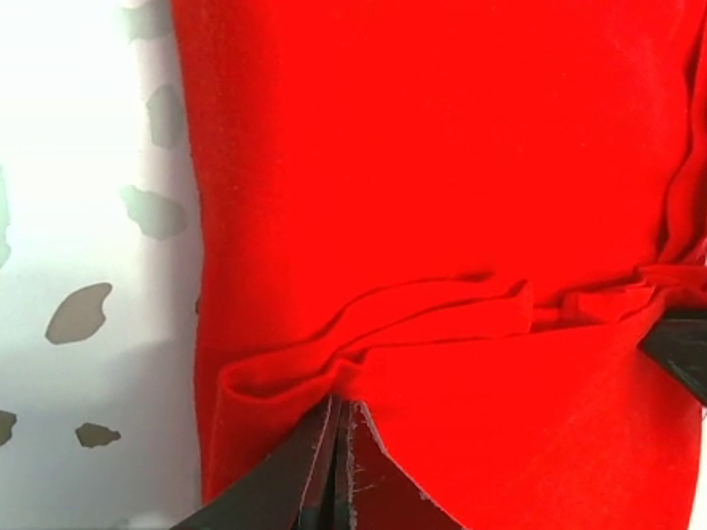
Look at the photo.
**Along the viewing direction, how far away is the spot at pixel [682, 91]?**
22.2 cm

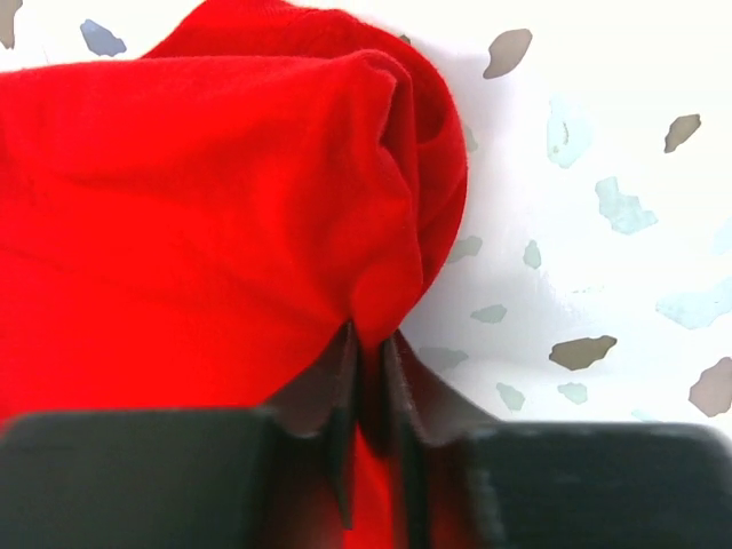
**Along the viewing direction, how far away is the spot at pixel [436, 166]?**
12.1 cm

